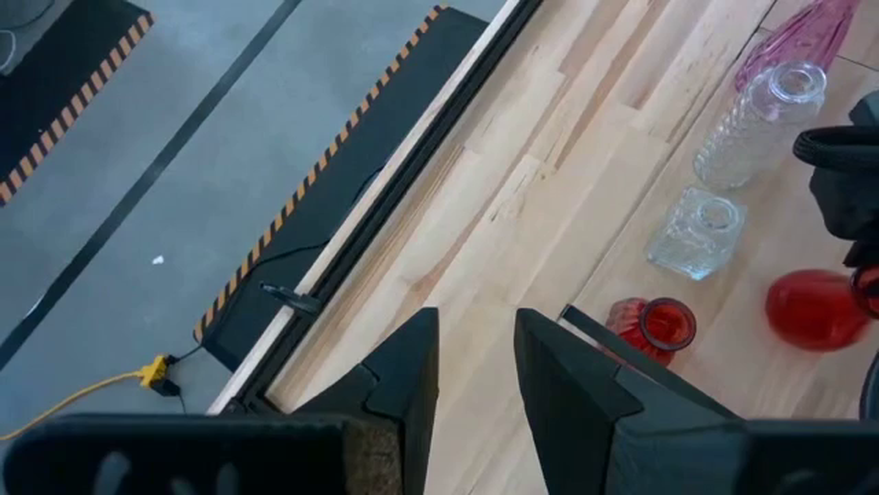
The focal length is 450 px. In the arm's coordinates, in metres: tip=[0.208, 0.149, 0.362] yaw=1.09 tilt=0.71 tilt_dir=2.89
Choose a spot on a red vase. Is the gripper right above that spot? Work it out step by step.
Red vase: pixel (822, 304)
Going straight down, the gripper lands at: (525, 389)
Error right in the image ~ 0.235 m
Error up in the image ~ 0.057 m
Image right, in the arm's axes = (cos(yaw), sin(yaw)) = (cos(1.09), sin(1.09)) = (0.462, 0.887)
Image up, in the arm's axes = (-sin(yaw), cos(yaw)) = (-0.887, 0.462)
Move = error right * image right + error up * image up = 0.235 * (0.462, 0.887) + 0.057 * (-0.887, 0.462) = (0.058, 0.235) m
New position = tip + move = (0.208, 0.149) + (0.058, 0.235) = (0.266, 0.384) m
Length of the move = sqrt(0.058**2 + 0.235**2) = 0.242 m
Lined up (within 0.02 m)? 0.242 >= 0.02, so no
